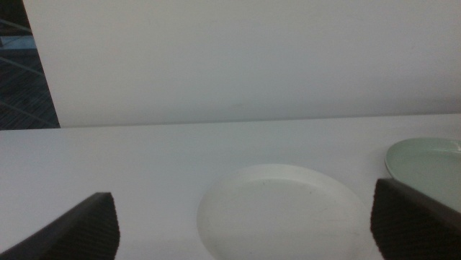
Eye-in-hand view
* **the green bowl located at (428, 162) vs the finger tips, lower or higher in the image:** Higher.
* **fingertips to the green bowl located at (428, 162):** 17.3 in.
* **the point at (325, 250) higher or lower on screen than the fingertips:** Lower.
